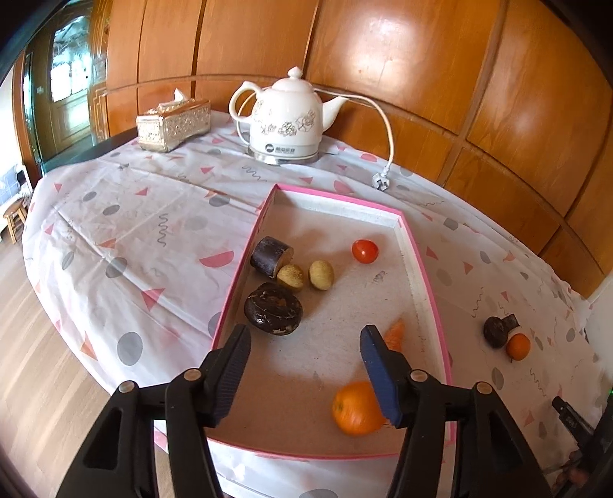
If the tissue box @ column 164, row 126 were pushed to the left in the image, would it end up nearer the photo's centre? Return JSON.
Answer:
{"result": "no"}
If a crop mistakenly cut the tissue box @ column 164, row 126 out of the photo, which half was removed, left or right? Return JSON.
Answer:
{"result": "left"}
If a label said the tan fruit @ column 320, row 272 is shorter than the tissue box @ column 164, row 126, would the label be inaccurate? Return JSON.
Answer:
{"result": "no"}
